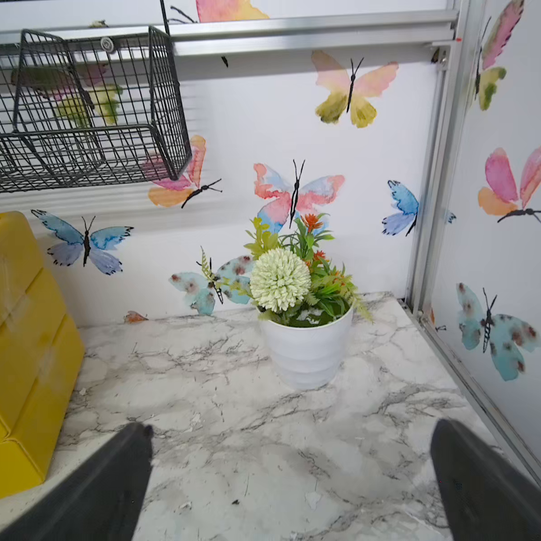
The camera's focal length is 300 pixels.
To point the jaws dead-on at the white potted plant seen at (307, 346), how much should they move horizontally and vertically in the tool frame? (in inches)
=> 1.0 inches right; 5.7 inches down
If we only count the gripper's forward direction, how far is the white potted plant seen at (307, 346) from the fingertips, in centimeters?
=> 21.4 centimeters
